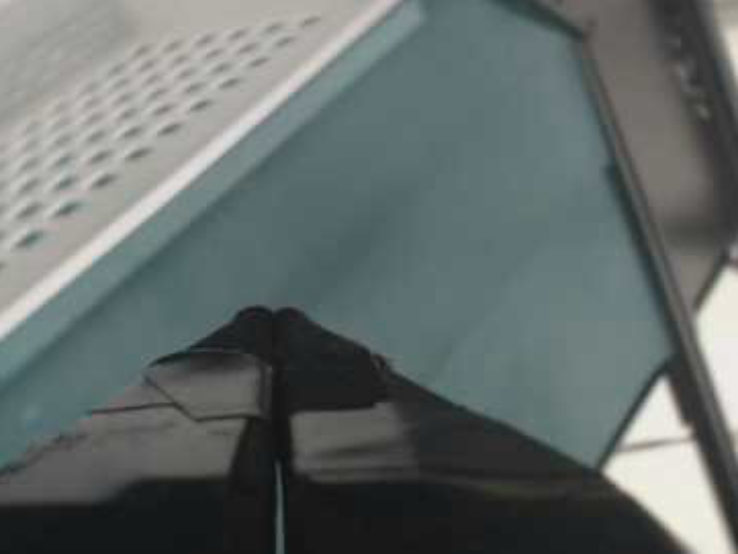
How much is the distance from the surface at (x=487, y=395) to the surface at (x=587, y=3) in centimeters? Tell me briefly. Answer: About 21.2 cm apart.
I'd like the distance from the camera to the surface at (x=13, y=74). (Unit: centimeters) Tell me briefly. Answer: Somewhere near 45.2 cm.
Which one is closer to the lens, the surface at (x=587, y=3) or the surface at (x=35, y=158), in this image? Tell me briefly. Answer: The surface at (x=35, y=158), I think.
